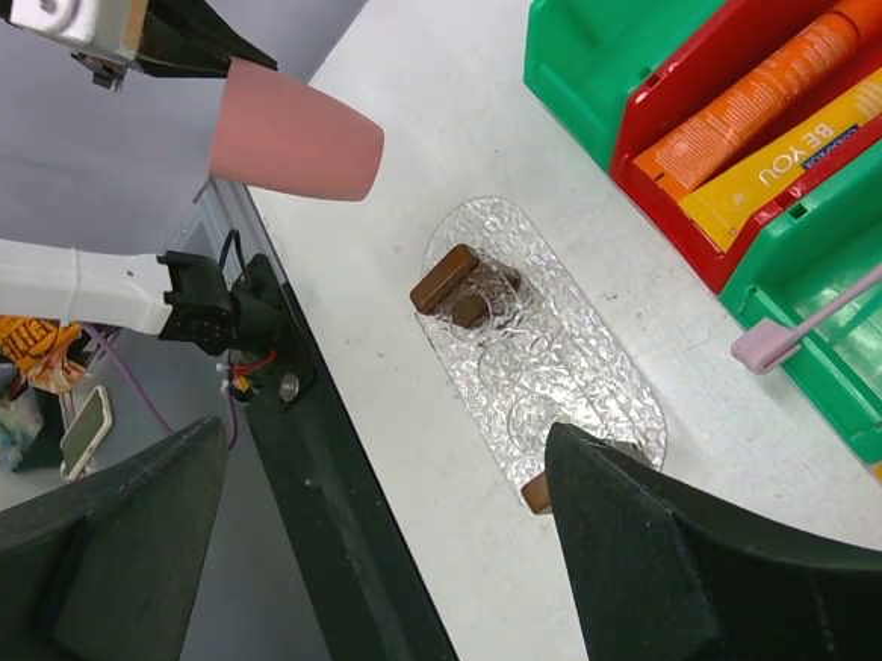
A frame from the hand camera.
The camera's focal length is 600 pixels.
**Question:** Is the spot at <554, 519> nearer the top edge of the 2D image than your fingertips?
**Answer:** No

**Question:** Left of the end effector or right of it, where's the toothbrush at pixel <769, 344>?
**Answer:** Right

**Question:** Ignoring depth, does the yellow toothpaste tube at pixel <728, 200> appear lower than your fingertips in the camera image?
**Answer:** No

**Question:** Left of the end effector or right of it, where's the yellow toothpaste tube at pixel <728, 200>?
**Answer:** Right

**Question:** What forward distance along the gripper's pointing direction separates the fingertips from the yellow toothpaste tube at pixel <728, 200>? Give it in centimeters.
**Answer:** ~21.8 centimeters

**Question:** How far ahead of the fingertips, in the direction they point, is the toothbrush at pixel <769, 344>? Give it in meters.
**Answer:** ~0.128 meters

